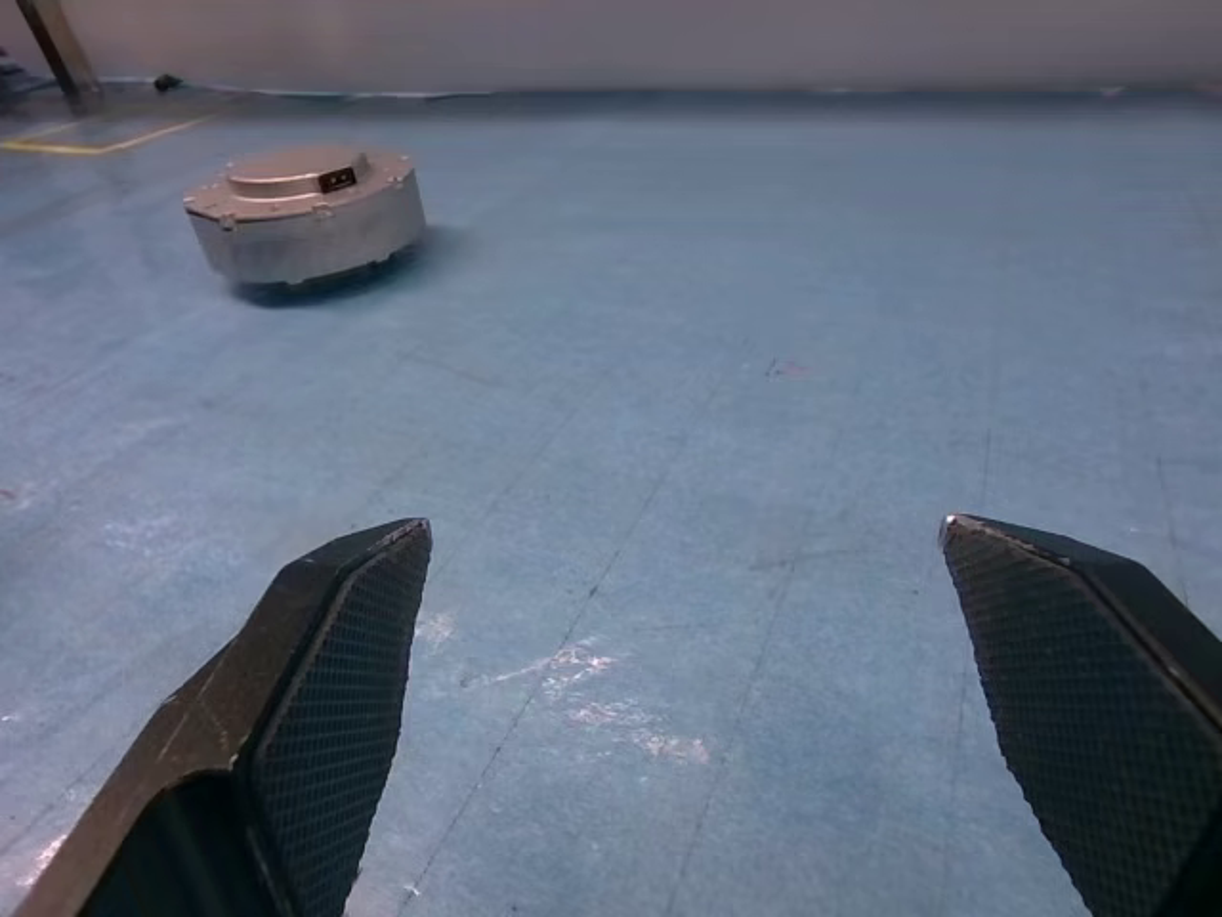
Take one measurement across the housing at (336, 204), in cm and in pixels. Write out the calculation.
Actual span ≈ 9.0 cm
Edge pixels: (199, 239), (416, 185)
Span in the image = √((416 - 199)² + (239 - 185)²) = 224 px
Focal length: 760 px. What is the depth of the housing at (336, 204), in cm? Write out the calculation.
Distance = focal length × actual span / span in the image = 760 × 9.0 / 224 = 30.5 cm
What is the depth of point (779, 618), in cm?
15.6
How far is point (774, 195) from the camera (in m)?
0.359
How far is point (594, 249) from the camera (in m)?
0.326
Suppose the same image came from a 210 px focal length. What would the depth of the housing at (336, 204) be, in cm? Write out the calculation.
Distance = focal length × actual span / span in the image = 210 × 9.0 / 224 = 8.4 cm
